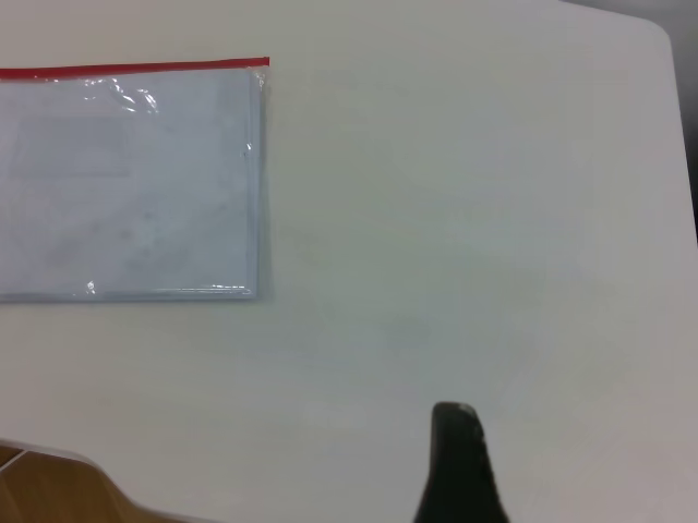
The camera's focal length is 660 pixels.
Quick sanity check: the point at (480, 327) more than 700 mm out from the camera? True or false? False
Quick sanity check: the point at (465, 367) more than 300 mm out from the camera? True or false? True
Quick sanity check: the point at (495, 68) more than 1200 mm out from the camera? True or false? False
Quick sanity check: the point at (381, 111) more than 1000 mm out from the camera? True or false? False
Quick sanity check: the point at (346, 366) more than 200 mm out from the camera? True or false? True
